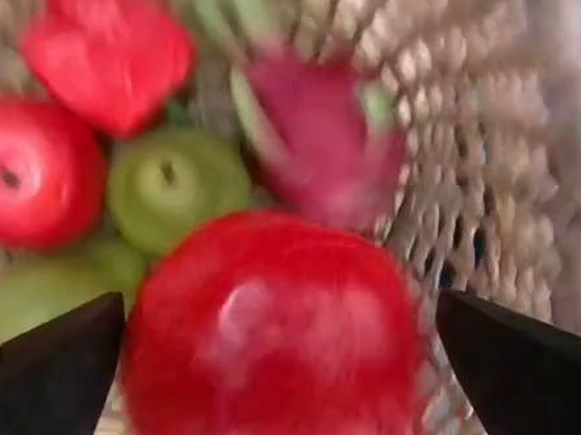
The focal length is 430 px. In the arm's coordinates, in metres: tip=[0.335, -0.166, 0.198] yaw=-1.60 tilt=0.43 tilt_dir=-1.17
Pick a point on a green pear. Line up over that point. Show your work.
Green pear: at (172, 187)
Spot straight below the gripper: (281, 311)
Gap right in the picture ≈ -0.004 m
Gap up in the picture ≈ 0.026 m
Picture right, in the arm's axes = (cos(yaw), sin(yaw)) = (cos(-1.60), sin(-1.60)) = (-0.029, -1.000)
Picture up, in the arm's axes = (-sin(yaw), cos(yaw)) = (1.000, -0.029)
Move = gap right × picture right + gap up × picture up = -0.004 × (-0.029, -1.000) + 0.026 × (1.000, -0.029) = (0.026, 0.003) m
Target = tip + move = (0.335, -0.166) + (0.026, 0.003) = (0.361, -0.163) m
Distance to move = √(0.026² + 0.003²) = 0.026 m
Lined up to begin with (within 0.02 m)? 0.026 ≥ 0.02, so no
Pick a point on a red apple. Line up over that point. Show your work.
Red apple: at (270, 344)
Spot straight below the gripper: (281, 311)
Gap right in the picture ≈ -0.012 m
Gap up in the picture ≈ 0.001 m
Picture right, in the arm's axes = (cos(yaw), sin(yaw)) = (cos(-1.60), sin(-1.60)) = (-0.029, -1.000)
Picture up, in the arm's axes = (-sin(yaw), cos(yaw)) = (1.000, -0.029)
Move = gap right × picture right + gap up × picture up = -0.012 × (-0.029, -1.000) + 0.001 × (1.000, -0.029) = (0.001, 0.012) m
Target = tip + move = (0.335, -0.166) + (0.001, 0.012) = (0.336, -0.154) m
Distance to move = √(0.001² + 0.012²) = 0.012 m
Lined up to begin with (within 0.02 m)? 0.012 < 0.02, so yes
